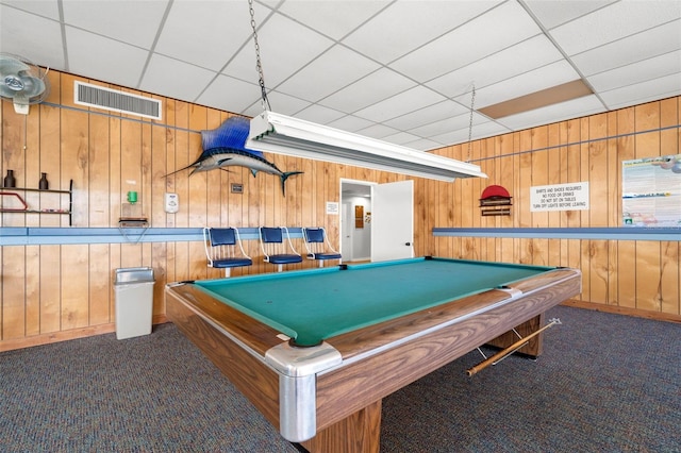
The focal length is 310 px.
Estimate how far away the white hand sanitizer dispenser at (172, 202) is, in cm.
378.8
